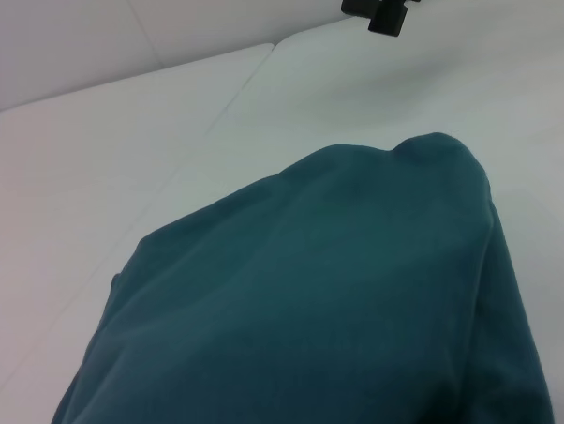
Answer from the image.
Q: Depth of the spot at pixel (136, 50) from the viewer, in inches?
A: 32.2
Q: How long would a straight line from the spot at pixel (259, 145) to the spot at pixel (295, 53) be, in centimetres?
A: 21.3
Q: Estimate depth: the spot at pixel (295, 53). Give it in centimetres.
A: 67.0
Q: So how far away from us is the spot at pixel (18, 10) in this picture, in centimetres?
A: 82.3
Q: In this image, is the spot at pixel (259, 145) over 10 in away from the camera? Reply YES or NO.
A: YES.
